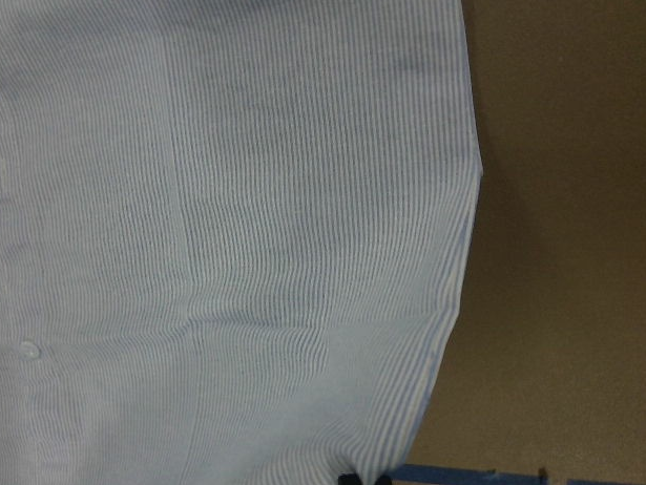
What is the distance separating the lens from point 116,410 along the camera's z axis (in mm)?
293

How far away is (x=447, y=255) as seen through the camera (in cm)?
22.9

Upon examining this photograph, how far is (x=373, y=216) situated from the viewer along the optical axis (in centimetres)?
23.8

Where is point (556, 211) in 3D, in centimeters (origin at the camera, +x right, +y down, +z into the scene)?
(10.6, -1.4, 22.1)

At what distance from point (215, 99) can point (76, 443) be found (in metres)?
0.231

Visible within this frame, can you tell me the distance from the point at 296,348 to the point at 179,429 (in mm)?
92

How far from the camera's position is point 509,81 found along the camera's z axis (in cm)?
21.8

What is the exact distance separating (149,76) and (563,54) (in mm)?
200

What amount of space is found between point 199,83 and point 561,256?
196 mm

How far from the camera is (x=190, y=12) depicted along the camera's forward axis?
242 millimetres

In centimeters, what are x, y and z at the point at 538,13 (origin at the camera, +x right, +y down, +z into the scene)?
(9.4, -10.0, 21.1)

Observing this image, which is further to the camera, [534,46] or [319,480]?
[534,46]

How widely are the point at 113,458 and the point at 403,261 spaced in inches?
8.57

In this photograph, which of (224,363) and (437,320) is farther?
(224,363)

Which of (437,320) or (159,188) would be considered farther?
(159,188)

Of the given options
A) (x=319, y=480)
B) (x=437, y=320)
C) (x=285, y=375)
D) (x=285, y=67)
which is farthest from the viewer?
(x=285, y=375)

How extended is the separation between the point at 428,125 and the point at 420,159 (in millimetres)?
16

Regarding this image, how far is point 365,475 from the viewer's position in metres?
0.148

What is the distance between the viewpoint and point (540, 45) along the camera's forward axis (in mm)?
212

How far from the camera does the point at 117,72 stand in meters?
0.258

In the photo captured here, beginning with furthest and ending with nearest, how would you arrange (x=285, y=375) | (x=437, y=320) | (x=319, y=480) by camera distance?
(x=285, y=375) → (x=437, y=320) → (x=319, y=480)

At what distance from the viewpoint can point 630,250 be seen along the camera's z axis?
21.6 centimetres

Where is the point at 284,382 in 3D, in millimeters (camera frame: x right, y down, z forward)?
(-21, 74, 257)
